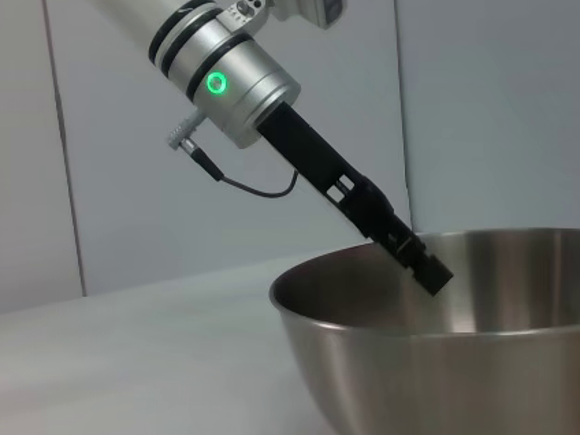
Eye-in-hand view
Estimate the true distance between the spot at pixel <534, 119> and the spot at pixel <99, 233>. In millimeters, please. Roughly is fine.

458 millimeters

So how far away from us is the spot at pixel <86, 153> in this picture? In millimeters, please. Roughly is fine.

861 millimeters

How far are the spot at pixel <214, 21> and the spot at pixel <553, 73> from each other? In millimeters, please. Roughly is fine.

405 millimeters

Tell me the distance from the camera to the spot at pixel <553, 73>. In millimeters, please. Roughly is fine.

773 millimeters

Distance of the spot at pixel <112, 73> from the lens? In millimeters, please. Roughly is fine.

865 millimeters

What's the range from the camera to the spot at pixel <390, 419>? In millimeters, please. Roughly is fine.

368 millimeters

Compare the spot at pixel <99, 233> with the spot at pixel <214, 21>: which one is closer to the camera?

the spot at pixel <214, 21>

